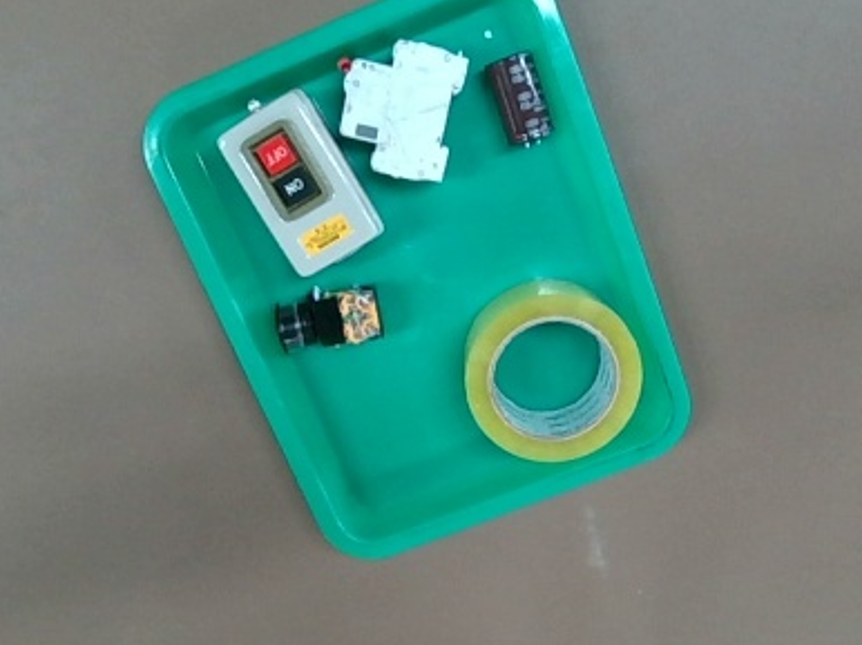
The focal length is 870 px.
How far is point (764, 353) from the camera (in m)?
0.586
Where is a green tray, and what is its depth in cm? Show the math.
Location: (396, 467)
Edges: (328, 24), (515, 507)
Apparent size = sqrt((515 - 328)^2 + (507 - 24)^2) = 518 px
True size ≈ 33.1 cm
Distance = focal length * true size / apparent size = 870 * 33.1 / 518 = 55.6 cm
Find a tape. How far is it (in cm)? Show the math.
Location: (559, 434)
Edges: (553, 282), (553, 460)
Apparent size = 460 - 282 = 178 px
True size ≈ 11.5 cm
Distance = focal length * true size / apparent size = 870 * 11.5 / 178 = 56.2 cm
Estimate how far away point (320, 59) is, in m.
0.519
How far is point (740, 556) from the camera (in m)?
0.628
